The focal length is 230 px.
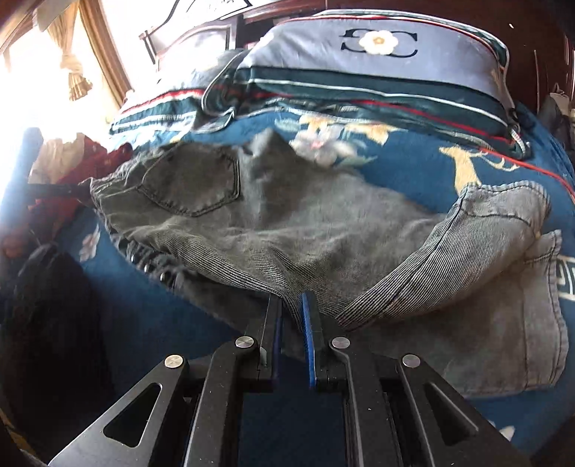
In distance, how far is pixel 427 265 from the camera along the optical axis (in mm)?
123

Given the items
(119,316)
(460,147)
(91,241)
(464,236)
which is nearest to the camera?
(464,236)

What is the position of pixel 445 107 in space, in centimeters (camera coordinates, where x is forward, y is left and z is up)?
(27.8, -26.9, 21.8)

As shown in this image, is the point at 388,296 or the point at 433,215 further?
the point at 433,215

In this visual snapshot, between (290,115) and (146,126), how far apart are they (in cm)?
52.0

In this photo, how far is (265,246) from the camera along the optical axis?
0.566 ft

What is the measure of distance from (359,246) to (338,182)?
3.78 inches

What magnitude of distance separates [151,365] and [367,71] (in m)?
0.569

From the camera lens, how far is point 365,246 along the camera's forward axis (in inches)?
7.05

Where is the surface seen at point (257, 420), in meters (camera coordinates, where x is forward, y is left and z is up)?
(0.126, 0.022, -0.137)

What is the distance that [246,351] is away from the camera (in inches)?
2.75

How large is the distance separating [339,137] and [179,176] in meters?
0.247

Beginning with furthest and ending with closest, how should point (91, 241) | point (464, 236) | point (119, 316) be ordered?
point (91, 241) → point (119, 316) → point (464, 236)

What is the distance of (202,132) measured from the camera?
44.8cm

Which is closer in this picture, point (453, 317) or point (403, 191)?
point (453, 317)

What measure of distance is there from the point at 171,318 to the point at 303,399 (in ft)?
0.464

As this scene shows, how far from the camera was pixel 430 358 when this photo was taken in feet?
0.422

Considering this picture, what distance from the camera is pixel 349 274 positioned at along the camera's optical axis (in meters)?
0.161

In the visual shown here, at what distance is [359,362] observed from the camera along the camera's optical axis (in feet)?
0.207

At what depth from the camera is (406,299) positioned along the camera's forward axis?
12.2cm

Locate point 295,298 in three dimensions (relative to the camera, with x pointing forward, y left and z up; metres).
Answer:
(0.126, -0.004, -0.037)

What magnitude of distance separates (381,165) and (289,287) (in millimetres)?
229

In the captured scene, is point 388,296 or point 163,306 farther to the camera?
point 163,306
